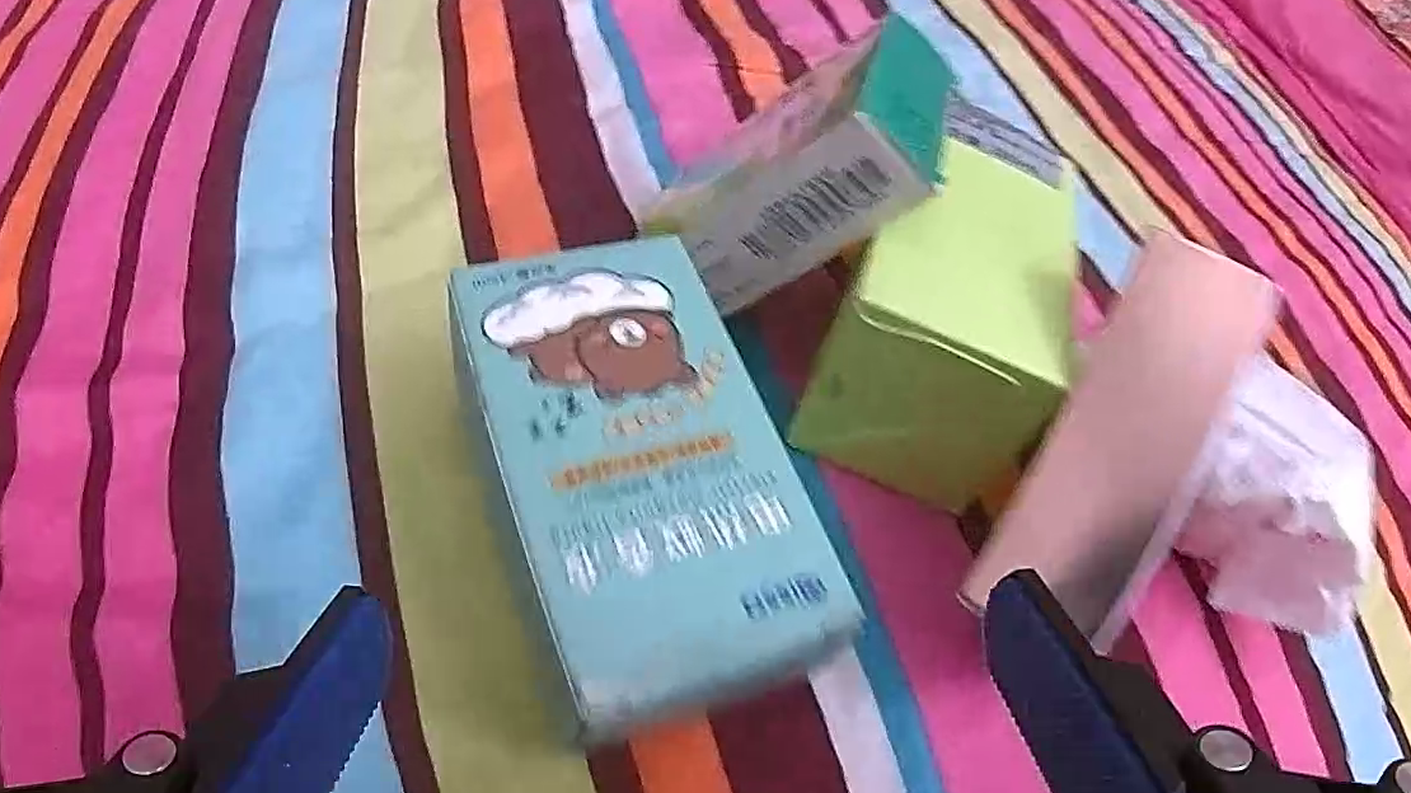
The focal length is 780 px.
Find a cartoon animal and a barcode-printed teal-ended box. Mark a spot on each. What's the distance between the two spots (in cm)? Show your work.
Cartoon animal: at (633, 355), depth ≈ 13.7 cm
Barcode-printed teal-ended box: at (811, 183), depth ≈ 14.9 cm
Offset in the image plane ≈ 4.8 cm
Depth offset = 14.9 - 13.7 = 1.2 cm
Total distance = √(offset in the image plane² + depth offset²) = √(4.8² + 1.2²) = 4.9 cm
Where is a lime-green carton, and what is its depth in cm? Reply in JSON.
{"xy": [940, 362], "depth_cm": 14.9}
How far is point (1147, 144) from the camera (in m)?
0.322
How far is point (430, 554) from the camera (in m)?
0.160
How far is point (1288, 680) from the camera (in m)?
0.168
